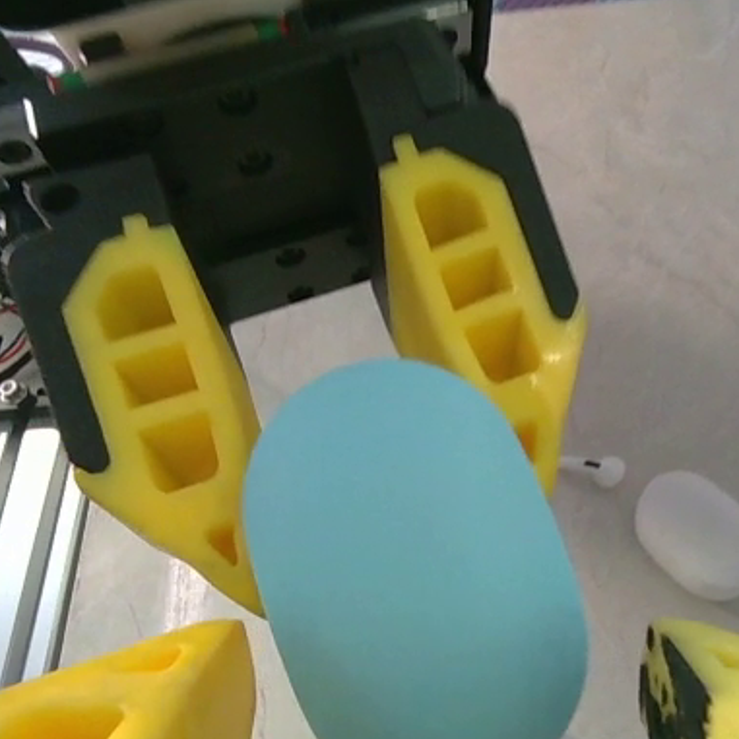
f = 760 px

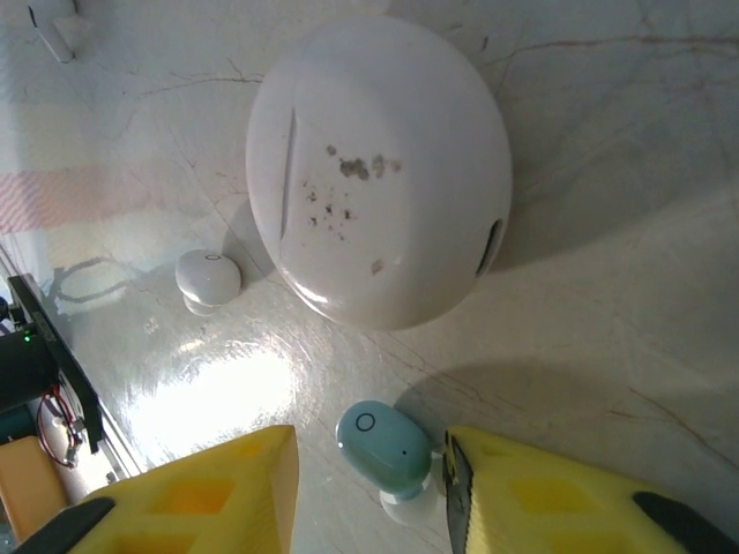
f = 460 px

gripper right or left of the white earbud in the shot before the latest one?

Left

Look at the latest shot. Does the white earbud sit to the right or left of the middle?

Left

